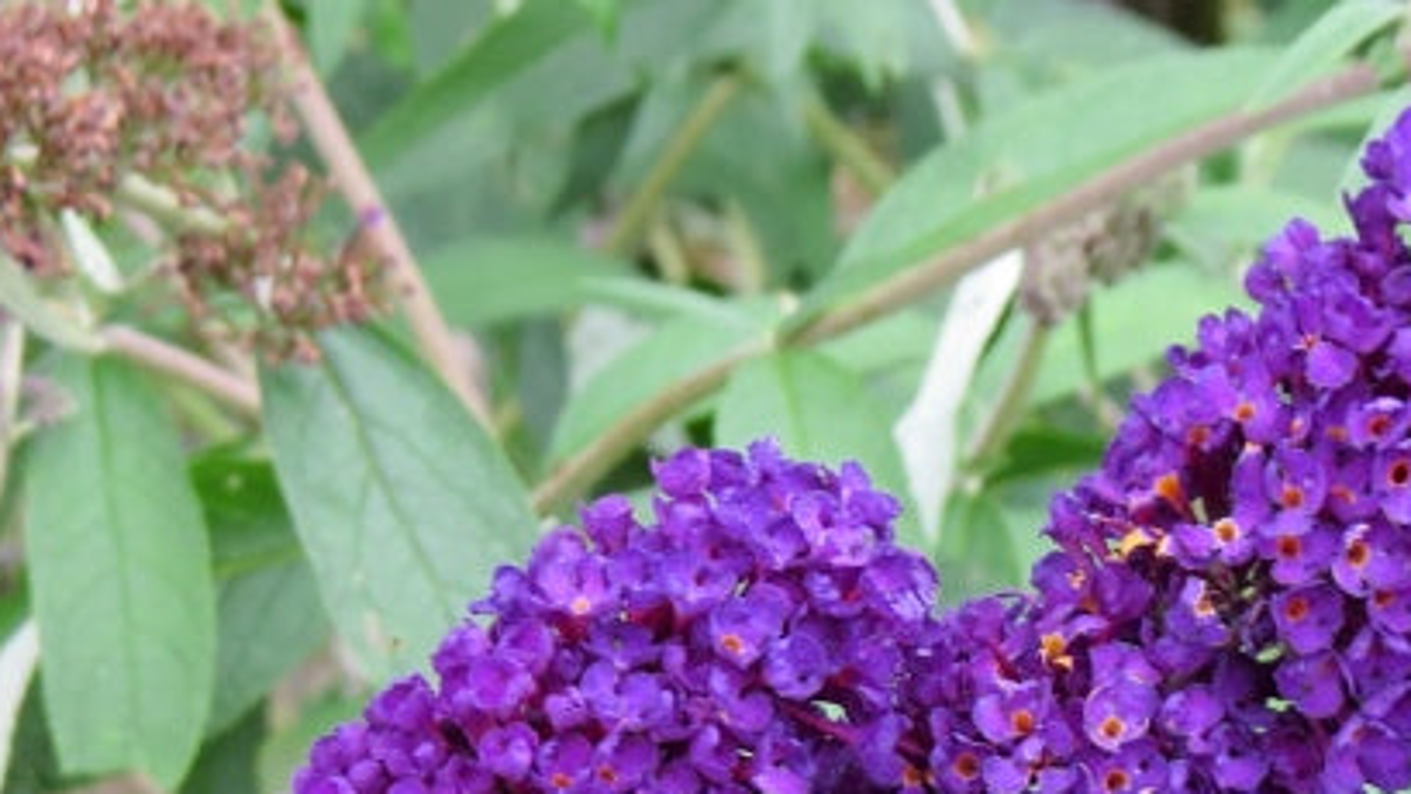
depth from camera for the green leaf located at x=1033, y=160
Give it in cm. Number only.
73.3
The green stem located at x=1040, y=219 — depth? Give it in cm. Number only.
70.0
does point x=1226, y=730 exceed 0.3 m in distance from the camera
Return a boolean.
true
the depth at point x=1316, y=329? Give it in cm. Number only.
52.2
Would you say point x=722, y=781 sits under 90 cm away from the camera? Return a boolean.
true
